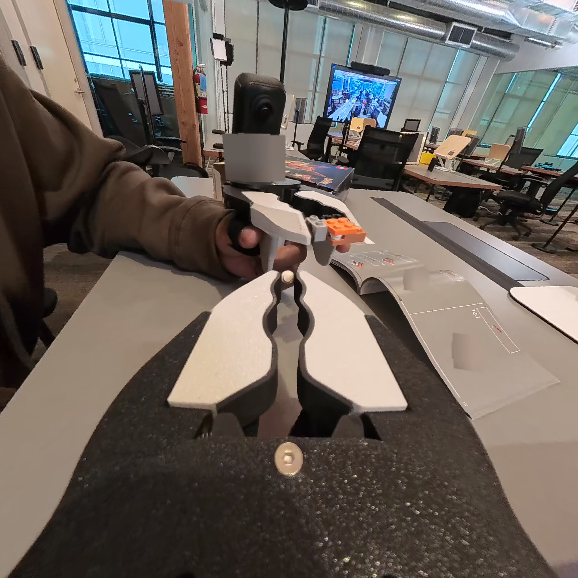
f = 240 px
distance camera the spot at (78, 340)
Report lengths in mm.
Somewhere near 215 millimetres.
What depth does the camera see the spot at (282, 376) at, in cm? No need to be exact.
Roughly 21 centimetres from the viewpoint.
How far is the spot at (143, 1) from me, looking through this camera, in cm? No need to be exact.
It's about 411 centimetres away.
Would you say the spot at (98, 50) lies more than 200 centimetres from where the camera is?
Yes.
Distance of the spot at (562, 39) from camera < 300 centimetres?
No.
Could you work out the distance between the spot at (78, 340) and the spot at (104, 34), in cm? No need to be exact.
Somewhere around 660 centimetres.
